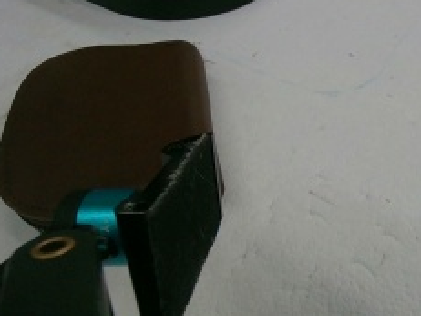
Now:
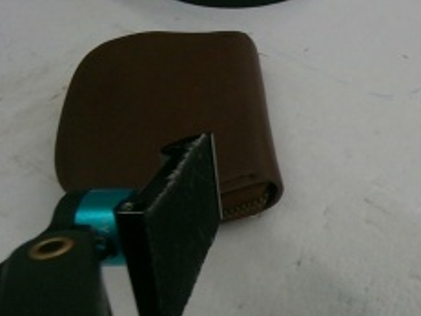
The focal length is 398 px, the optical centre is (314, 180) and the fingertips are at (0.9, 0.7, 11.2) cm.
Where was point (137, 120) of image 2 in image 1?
[79, 130]
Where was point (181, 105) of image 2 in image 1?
[124, 113]
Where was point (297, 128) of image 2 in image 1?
[244, 129]
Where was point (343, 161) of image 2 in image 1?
[289, 157]
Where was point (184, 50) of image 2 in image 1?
[128, 61]
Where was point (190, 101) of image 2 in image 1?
[133, 109]
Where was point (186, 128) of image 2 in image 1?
[132, 136]
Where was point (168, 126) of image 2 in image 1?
[112, 135]
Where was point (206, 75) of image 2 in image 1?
[149, 84]
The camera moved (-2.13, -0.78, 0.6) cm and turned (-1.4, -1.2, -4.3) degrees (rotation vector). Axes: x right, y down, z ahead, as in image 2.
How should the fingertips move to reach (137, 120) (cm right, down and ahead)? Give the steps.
Match in image 1: (79, 130)
Lens distortion: small
Without the rotation = (79, 130) rotated by (1.4, 1.2, 4.3) degrees = (94, 104)
Parallax in x = 94 − 137 = -43 px
Pixels from centre = 94 − 314 = -220 px
Depth = (focal length × move right − pixels from centre × move ahead) / parallax = (398 × (-2.13) − (-220) × 0.6) / (-43) = (-847.74 − (-132)) / (-43) = -715.74 / (-43) = 16.6 cm
Right of the camera = (x − centre x) × depth / focal length = (137 − 314) × 16.6 / 398 = -7.4 cm
Down from the camera = (y − centre y) × depth / focal length = (120 − 180) × 16.6 / 398 = -2.5 cm
Offset = (right, down, depth) − fingertips = (-7.4, -2.5, 16.6) − (0.9, 0.7, 11.2) = (-8.3, -3.2, 5.4) cm
Between the fingers? no
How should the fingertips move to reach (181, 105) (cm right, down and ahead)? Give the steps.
Match in image 1: (124, 113)
Lens distortion: small
Without the rotation = (124, 113) rotated by (1.4, 1.2, 4.3) degrees = (139, 90)
Parallax in x = 139 − 181 = -42 px
Pixels from centre = 139 − 314 = -175 px
Depth = (focal length × move right − pixels from centre × move ahead) / parallax = (398 × (-2.13) − (-175) × 0.6) / (-42) = (-847.74 − (-105)) / (-42) = -742.74 / (-42) = 17.7 cm
Right of the camera = (x − centre x) × depth / focal length = (181 − 314) × 17.7 / 398 = -5.9 cm
Down from the camera = (y − centre y) × depth / focal length = (105 − 180) × 17.7 / 398 = -3.3 cm
Offset = (right, down, depth) − fingertips = (-5.9, -3.3, 17.7) − (0.9, 0.7, 11.2) = (-6.8, -4.0, 6.5) cm
Between the fingers? no
